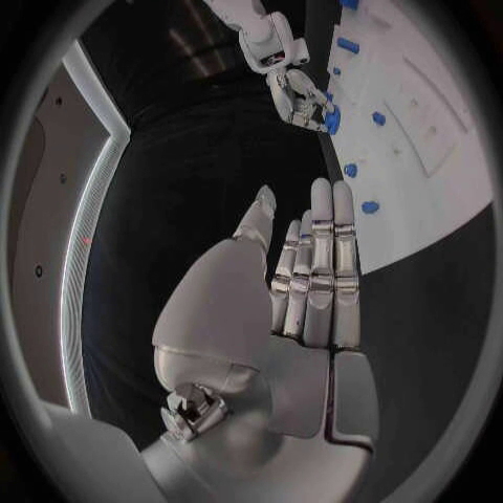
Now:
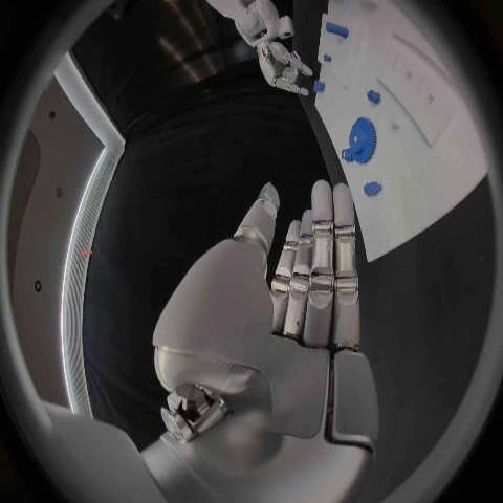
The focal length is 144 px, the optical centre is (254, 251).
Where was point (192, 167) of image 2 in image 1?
[197, 162]
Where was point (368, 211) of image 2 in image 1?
[365, 227]
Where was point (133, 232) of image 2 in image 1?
[136, 222]
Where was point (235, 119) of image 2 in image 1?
[242, 118]
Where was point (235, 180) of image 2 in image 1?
[239, 179]
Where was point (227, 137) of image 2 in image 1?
[234, 135]
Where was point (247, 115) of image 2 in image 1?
[255, 114]
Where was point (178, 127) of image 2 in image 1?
[185, 120]
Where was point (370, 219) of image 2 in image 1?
[366, 235]
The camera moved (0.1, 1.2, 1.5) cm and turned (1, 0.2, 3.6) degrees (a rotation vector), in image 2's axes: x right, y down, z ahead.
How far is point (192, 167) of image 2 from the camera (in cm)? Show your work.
In image 1: (197, 162)
Lens distortion: too large to triangulate
Depth by eye ≈ 90.2 cm
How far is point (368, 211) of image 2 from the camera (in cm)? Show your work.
In image 1: (365, 227)
Lens distortion: too large to triangulate
Depth by eye ≈ 19.0 cm
